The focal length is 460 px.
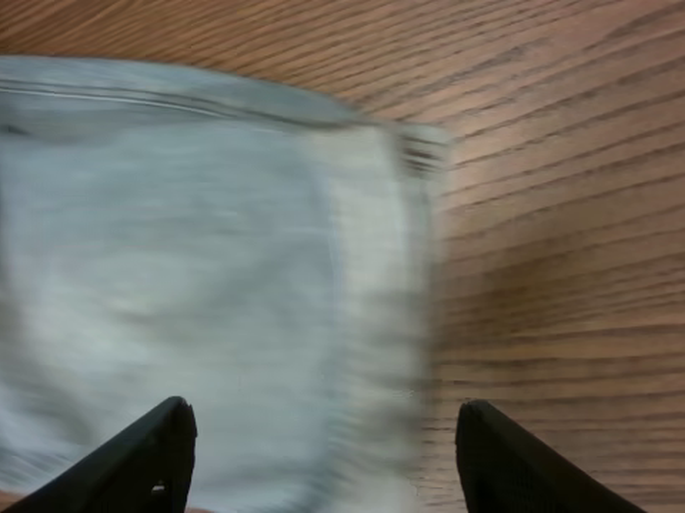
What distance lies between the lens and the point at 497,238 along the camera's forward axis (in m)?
0.202

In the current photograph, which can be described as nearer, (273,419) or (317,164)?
(317,164)

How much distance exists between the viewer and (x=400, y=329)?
216 millimetres

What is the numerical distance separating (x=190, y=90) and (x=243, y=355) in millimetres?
139

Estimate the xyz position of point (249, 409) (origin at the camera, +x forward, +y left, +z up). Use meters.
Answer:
(0.241, 0.049, -0.080)

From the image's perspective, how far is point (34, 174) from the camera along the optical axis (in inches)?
10.51

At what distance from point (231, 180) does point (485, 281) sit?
0.129 metres

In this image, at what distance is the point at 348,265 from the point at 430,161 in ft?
0.195

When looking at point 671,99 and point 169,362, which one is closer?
point 671,99

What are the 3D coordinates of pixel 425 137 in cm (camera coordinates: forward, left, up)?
(20.6, -3.7, 5.3)

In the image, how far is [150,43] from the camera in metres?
0.239

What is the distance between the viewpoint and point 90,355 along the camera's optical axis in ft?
0.877

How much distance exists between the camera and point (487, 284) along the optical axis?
0.205 meters

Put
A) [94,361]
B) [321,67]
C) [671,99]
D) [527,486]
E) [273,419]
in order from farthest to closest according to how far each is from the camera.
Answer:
[94,361] > [273,419] > [321,67] > [671,99] > [527,486]

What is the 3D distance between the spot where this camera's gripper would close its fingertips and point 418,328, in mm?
126

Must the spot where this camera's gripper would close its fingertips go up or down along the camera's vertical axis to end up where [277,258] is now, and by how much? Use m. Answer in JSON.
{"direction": "up", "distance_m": 0.033}

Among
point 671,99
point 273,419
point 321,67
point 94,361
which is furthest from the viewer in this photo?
point 94,361

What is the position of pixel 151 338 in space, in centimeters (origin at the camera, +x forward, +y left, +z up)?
(25.5, 10.7, -4.6)

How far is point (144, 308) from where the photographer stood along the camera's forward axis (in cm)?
25.3

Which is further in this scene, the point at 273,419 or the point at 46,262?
the point at 46,262

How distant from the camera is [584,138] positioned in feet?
0.622

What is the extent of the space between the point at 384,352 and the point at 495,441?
0.143 metres

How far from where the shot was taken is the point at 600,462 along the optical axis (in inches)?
7.85

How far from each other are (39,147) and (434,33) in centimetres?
22.9

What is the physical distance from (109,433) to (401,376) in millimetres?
181

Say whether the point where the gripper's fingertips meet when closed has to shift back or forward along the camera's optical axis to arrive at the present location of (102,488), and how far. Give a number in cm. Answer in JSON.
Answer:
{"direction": "back", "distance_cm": 3.7}

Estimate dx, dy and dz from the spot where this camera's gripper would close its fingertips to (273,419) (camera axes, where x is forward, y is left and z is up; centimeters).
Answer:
(14.2, 3.2, -5.0)
